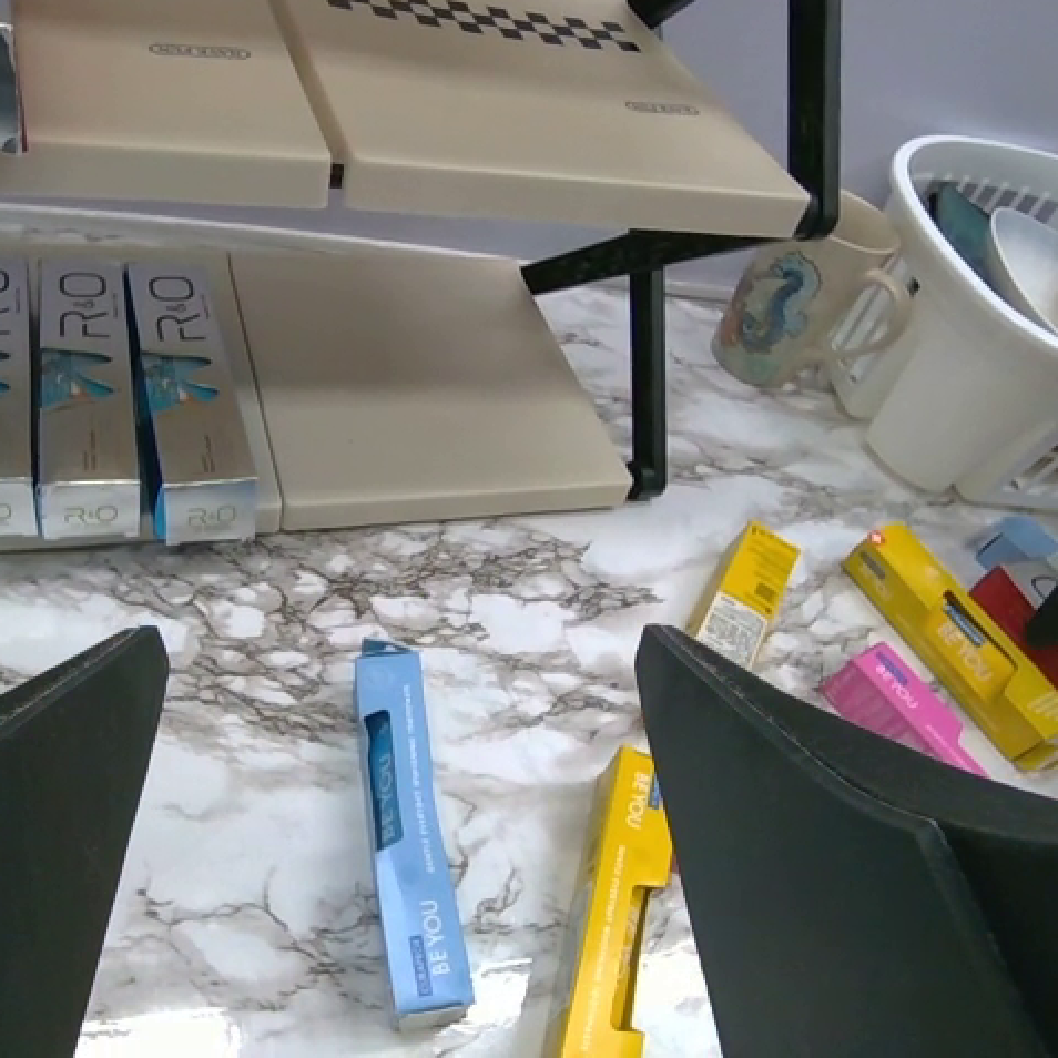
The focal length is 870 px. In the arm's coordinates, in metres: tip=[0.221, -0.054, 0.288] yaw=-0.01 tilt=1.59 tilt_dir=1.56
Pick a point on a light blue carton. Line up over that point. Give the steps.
Light blue carton: pixel (431, 981)
Where the gripper would land: (265, 1016)
Gap right in the picture: about 0.061 m
Gap up in the picture: about 0.007 m
Picture right, in the arm's axes = (cos(yaw), sin(yaw)) = (cos(-0.01), sin(-0.01)) = (1.000, -0.010)
Picture up, in the arm's axes = (-sin(yaw), cos(yaw)) = (0.010, 1.000)
Move = gap right * picture right + gap up * picture up = 0.061 * (1.000, -0.010) + 0.007 * (0.010, 1.000) = (0.061, 0.006) m
Target = tip + move = (0.221, -0.054) + (0.061, 0.006) = (0.282, -0.048) m
Length of the move = sqrt(0.061^2 + 0.006^2) = 0.061 m
Lined up already (within 0.02 m)? 0.061 >= 0.02, so no
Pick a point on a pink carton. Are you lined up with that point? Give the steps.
Pink carton: pixel (879, 693)
Where the gripper would land: (265, 1016)
Gap right in the picture: about 0.325 m
Gap up in the picture: about 0.171 m
Picture right, in the arm's axes = (cos(yaw), sin(yaw)) = (cos(-0.01), sin(-0.01)) = (1.000, -0.010)
Picture up, in the arm's axes = (-sin(yaw), cos(yaw)) = (0.010, 1.000)
Move = gap right * picture right + gap up * picture up = 0.325 * (1.000, -0.010) + 0.171 * (0.010, 1.000) = (0.327, 0.168) m
Target = tip + move = (0.221, -0.054) + (0.327, 0.168) = (0.548, 0.114) m
Length of the move = sqrt(0.327^2 + 0.168^2) = 0.368 m
Lined up (within 0.02 m)? 0.368 >= 0.02, so no
